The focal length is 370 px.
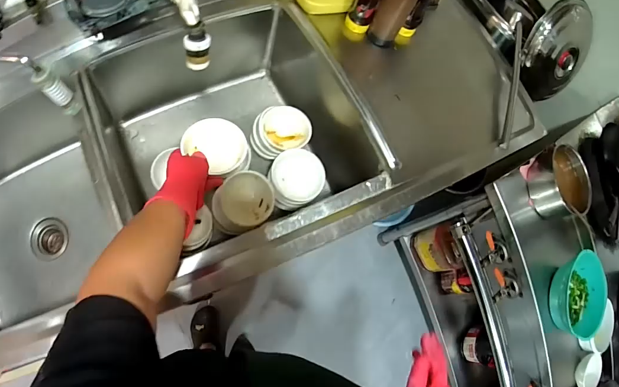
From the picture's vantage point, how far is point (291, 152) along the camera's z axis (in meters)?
0.771

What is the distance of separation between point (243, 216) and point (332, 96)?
322 millimetres

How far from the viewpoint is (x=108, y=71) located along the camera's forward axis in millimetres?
783

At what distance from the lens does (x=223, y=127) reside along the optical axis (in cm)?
62.9

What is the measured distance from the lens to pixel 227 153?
2.080 ft

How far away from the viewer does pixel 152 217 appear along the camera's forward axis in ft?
1.313

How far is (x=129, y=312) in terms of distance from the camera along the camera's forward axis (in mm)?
265

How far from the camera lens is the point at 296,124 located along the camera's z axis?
0.844 meters

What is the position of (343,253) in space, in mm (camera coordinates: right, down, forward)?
(140, 239, 1460)

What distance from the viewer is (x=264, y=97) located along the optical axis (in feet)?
3.206

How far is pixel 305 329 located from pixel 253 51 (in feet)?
3.314

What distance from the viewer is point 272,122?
835 mm

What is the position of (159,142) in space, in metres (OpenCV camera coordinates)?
(-0.381, -0.138, 0.882)

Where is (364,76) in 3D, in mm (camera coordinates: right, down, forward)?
(133, -257, 782)

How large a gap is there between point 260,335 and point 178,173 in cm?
93.8

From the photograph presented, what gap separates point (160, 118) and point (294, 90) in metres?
0.360

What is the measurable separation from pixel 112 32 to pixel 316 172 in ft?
1.760
